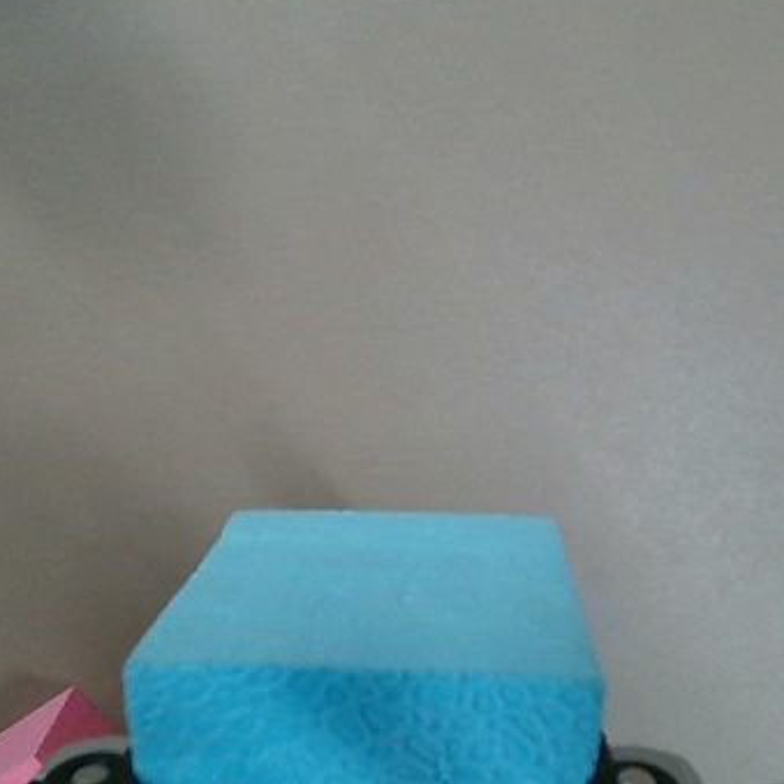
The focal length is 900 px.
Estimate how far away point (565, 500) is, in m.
0.471
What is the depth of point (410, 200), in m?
0.424
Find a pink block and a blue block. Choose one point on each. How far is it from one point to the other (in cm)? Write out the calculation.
Pink block: pixel (61, 722), depth: about 44.6 cm
Blue block: pixel (366, 694), depth: about 10.4 cm
Offset in the image plane: about 22.5 cm
Depth offset = 44.6 - 10.4 = 34.2 cm
Straight-line distance = sqrt(offset in the image plane^2 + depth offset^2) = sqrt(22.5^2 + 34.2^2) = 40.9 cm
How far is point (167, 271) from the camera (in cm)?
42.3
